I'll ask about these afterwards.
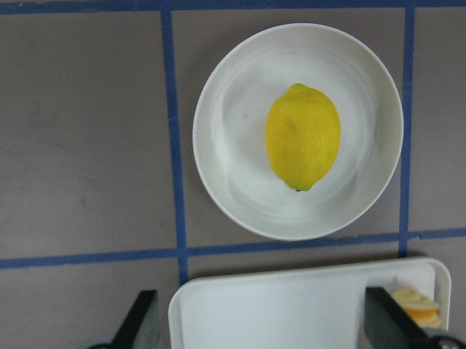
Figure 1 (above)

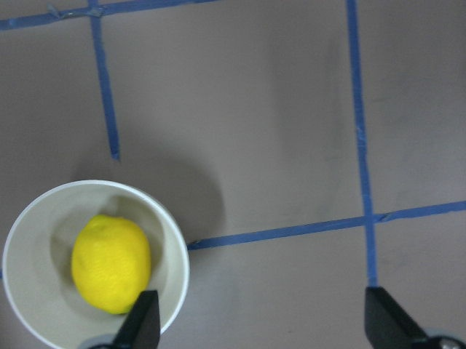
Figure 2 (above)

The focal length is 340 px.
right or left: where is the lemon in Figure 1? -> right
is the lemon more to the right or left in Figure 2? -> left
